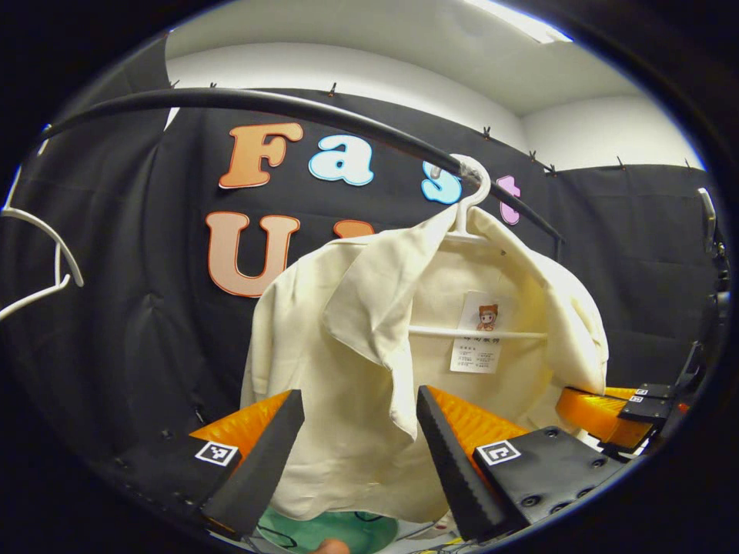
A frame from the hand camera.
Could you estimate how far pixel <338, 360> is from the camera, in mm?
203
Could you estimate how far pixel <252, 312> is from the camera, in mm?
760
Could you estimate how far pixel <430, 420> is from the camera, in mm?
105
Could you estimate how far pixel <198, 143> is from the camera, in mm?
642
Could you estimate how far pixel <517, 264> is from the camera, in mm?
184
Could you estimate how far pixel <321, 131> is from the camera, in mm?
773
